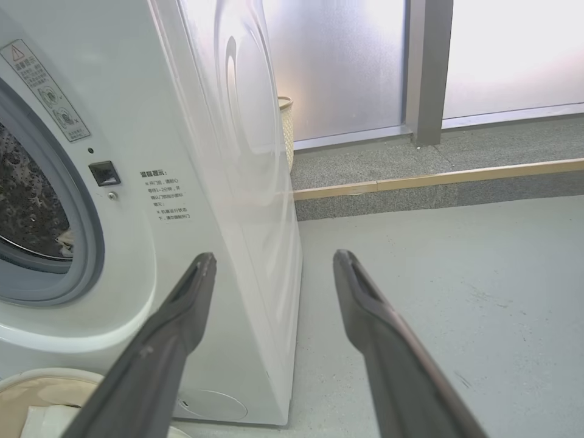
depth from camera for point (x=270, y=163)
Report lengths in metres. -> 0.48 m
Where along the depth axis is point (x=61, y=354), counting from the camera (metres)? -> 0.41 m
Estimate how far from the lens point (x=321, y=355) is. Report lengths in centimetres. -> 61 cm
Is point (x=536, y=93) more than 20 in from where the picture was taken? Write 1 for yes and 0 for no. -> 1
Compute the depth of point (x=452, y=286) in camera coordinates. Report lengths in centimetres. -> 71 cm
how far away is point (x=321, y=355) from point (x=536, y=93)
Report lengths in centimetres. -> 117 cm
